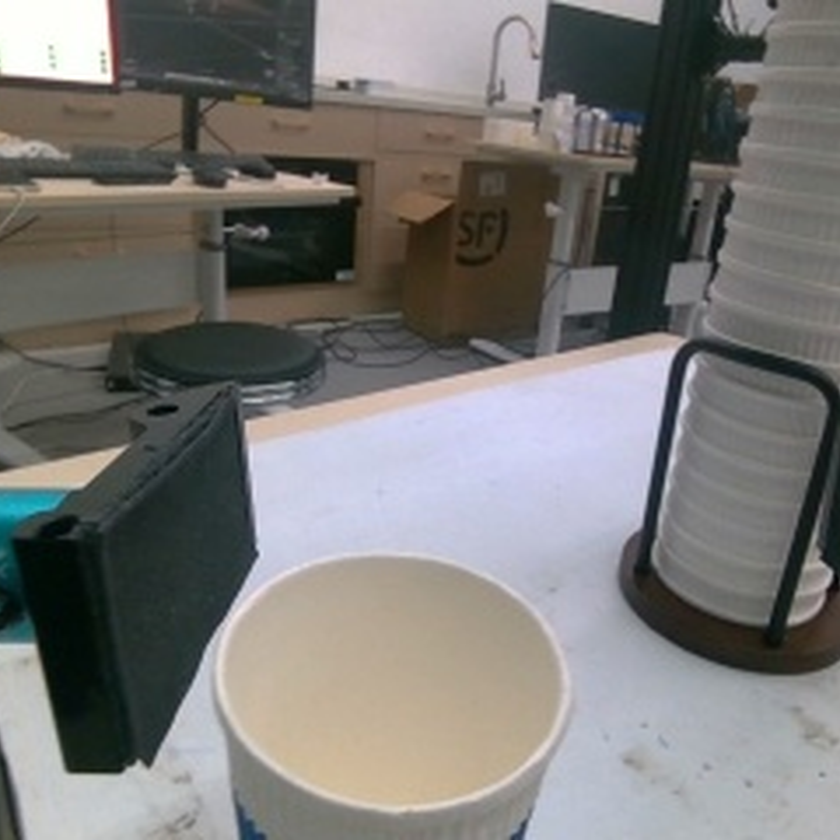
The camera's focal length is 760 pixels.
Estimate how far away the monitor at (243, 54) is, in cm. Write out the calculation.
Physical size ≈ 44.1 cm
Endpoints: (120, 54), (313, 54)
Size in pixels = 313 - 120 = 193 px
Distance = focal length × physical size / size in pixels = 760 × 44.1 / 193 = 173.7 cm
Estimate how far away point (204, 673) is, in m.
0.278
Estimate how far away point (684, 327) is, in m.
2.916
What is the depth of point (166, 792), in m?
0.228
